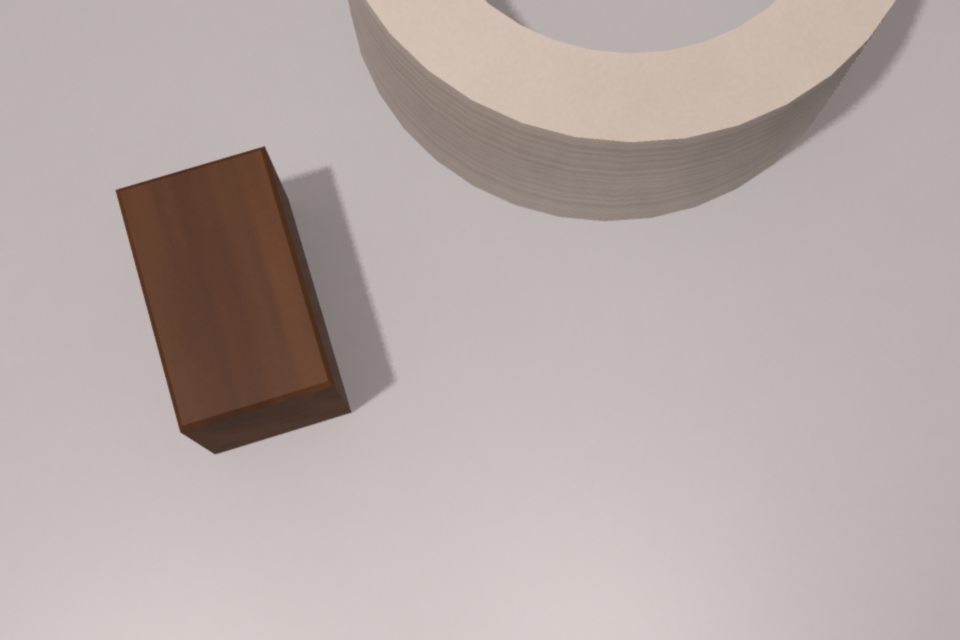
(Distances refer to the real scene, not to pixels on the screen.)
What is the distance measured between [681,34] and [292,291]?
0.344 feet

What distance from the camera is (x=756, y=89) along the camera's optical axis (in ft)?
0.784

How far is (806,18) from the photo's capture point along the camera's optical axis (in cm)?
24.2

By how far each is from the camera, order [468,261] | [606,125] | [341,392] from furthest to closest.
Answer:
[468,261] > [341,392] > [606,125]

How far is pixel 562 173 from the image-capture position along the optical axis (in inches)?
10.13

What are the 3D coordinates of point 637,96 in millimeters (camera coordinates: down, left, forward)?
(-38, -27, 239)

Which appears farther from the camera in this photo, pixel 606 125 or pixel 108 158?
pixel 108 158

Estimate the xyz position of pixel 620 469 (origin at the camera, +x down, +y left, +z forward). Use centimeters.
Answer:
(2.9, -2.8, 27.3)

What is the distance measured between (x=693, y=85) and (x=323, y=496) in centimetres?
10.6

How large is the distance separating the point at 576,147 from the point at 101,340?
105 mm

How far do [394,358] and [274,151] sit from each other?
50 mm

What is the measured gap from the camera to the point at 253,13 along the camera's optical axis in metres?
0.294

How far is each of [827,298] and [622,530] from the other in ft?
0.206

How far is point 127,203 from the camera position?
0.249 metres

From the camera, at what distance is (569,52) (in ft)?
0.789

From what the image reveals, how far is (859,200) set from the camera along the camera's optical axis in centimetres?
28.5

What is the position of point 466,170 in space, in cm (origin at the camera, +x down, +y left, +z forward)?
(-3.0, 0.3, 27.9)

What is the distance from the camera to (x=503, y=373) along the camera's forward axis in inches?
10.92

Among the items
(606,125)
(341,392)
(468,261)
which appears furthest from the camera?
(468,261)

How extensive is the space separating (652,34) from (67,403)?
0.466ft

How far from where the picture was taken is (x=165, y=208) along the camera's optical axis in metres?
0.249
